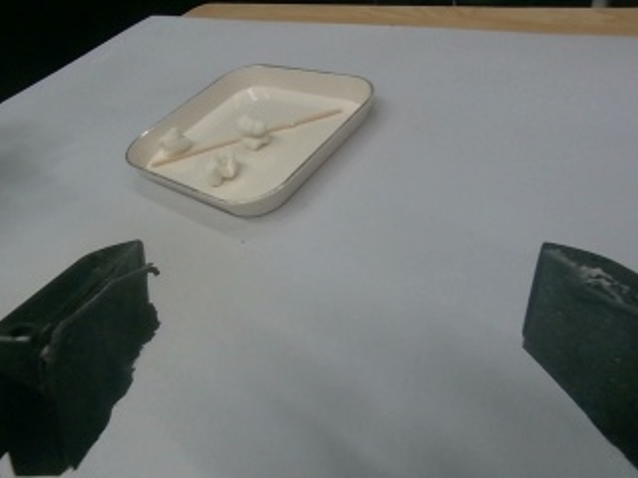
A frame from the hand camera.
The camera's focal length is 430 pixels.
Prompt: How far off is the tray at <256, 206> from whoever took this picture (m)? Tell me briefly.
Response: Looking through the camera, the tray at <256, 206> is about 0.252 m away.

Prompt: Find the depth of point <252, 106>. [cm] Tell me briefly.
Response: The z-distance from the camera to point <252, 106> is 36.3 cm.

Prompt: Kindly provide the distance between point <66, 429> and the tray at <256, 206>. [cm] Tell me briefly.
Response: The 3D distance between point <66, 429> and the tray at <256, 206> comes to 19.9 cm.

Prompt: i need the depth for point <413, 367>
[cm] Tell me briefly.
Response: From the lens, point <413, 367> is about 18.1 cm away.

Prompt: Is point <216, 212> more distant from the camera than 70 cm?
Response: No

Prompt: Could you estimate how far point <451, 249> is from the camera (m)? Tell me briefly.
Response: The distance between the lens and point <451, 249> is 0.220 m.

